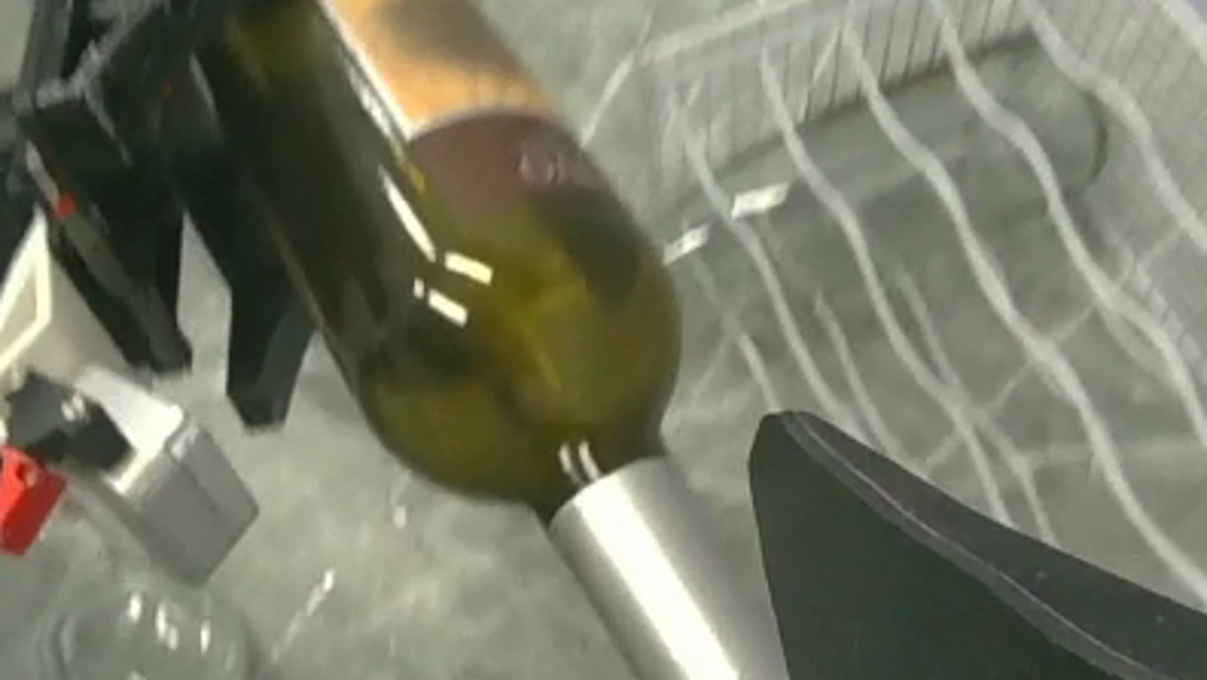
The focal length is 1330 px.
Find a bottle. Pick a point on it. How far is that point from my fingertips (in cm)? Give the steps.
Where the fingertips would meet: at (362, 423), depth: about 14.9 cm
Bottle: at (483, 285), depth: about 26.5 cm
Ahead = object depth - fingertip depth = 26.5 - 14.9 = 11.6 cm
Right of the fingertips: about 2.0 cm
Down from the fingertips: about -1.3 cm
Straight-line distance = sqrt(ahead^2 + right^2 + down^2) = sqrt(11.6^2 + 2.0^2 + (-1.3)^2) = 11.8 cm
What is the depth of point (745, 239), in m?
0.658
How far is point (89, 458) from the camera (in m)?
0.268
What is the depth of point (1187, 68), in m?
0.510
